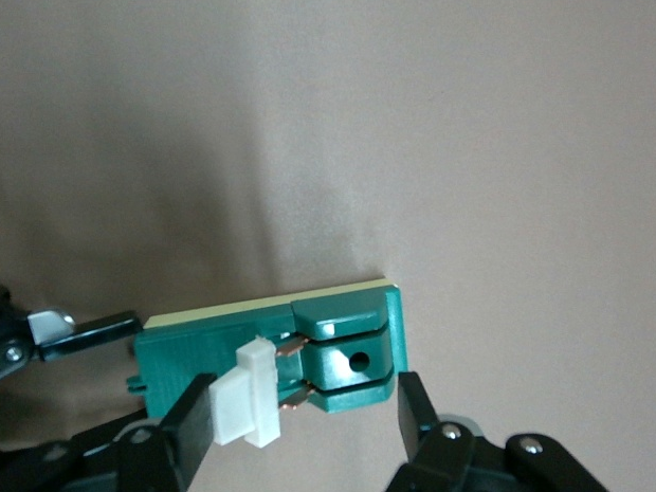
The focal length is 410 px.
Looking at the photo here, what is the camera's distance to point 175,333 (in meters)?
0.173

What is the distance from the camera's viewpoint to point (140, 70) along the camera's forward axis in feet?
0.611

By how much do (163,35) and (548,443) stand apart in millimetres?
214

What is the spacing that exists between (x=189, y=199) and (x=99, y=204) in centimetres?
4.0

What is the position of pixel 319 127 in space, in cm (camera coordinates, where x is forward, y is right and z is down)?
(20.3, -0.4, -5.9)

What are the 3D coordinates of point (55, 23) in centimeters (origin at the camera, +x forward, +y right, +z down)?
(17.9, -11.9, -9.7)

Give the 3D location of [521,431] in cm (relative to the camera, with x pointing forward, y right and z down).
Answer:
(24.1, 11.5, 11.1)

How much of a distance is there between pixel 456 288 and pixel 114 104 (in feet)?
0.633

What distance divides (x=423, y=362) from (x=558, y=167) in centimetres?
13.3

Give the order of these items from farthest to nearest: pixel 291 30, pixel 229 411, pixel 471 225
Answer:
pixel 471 225, pixel 291 30, pixel 229 411

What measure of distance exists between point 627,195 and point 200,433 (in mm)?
259

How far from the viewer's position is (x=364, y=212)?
21.1cm

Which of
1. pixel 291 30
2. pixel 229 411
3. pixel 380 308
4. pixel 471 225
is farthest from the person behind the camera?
pixel 471 225

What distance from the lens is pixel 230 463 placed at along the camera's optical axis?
21.2cm

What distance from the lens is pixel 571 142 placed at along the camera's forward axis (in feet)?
0.746

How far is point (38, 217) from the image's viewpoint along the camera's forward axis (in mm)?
185

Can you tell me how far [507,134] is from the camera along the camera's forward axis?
220 millimetres

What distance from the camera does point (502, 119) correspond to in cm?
21.9

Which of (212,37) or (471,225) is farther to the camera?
(471,225)

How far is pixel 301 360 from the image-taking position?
0.585ft

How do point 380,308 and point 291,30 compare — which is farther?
point 291,30

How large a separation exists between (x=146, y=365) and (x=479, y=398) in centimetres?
17.9
